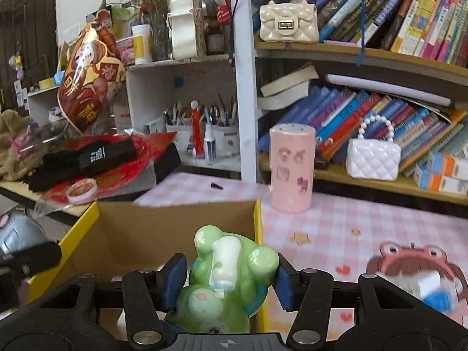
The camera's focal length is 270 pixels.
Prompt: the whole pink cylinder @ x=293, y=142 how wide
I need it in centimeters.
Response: 8.2 cm.

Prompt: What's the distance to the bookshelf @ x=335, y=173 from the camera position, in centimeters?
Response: 59.2 cm.

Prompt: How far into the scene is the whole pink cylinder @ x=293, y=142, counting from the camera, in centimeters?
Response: 46.8 cm.

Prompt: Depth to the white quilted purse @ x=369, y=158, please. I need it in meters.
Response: 0.535 m.

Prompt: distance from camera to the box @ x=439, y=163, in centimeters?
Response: 46.7 cm.

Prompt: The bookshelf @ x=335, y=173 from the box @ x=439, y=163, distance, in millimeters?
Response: 260 mm.

